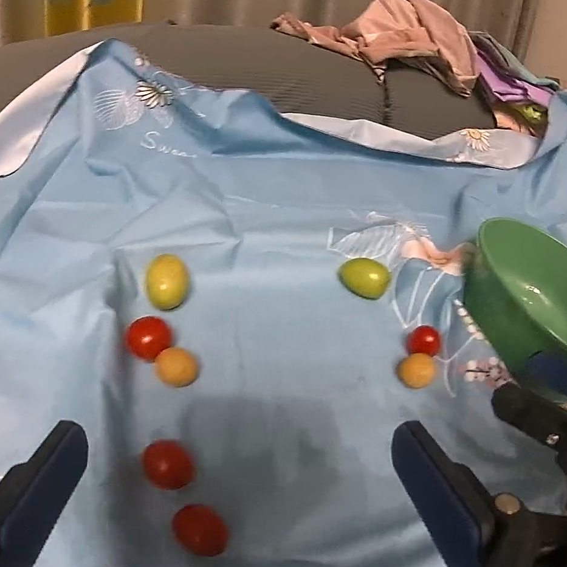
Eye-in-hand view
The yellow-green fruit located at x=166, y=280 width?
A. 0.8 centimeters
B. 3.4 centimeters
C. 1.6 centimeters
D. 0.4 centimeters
B
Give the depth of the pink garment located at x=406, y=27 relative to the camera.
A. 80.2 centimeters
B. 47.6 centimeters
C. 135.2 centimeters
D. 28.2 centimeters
B
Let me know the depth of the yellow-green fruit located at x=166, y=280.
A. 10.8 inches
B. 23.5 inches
A
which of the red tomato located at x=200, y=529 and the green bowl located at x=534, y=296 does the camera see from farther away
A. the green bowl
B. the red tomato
A
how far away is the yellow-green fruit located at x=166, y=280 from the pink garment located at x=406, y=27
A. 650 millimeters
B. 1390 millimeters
A
